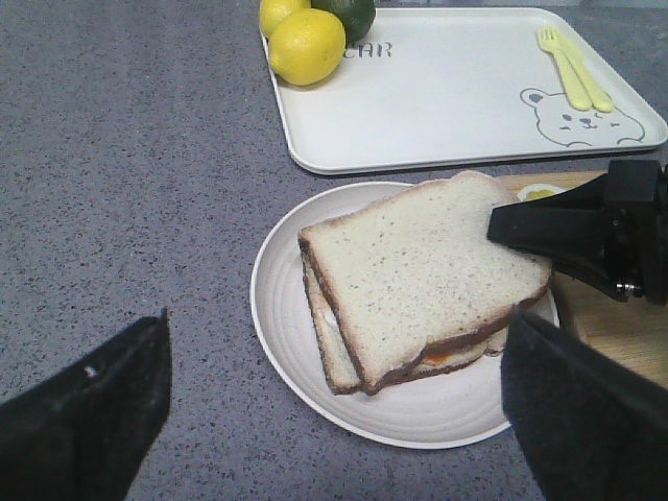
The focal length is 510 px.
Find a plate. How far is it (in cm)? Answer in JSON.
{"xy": [304, 386], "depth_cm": 29.3}
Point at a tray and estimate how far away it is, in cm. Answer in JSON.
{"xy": [449, 94], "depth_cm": 52.5}
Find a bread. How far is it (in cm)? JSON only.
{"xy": [416, 271], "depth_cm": 30.9}
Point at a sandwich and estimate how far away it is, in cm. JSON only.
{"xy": [329, 350], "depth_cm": 30.7}
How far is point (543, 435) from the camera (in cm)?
8.9
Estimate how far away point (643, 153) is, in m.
0.497
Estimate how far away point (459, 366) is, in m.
0.318
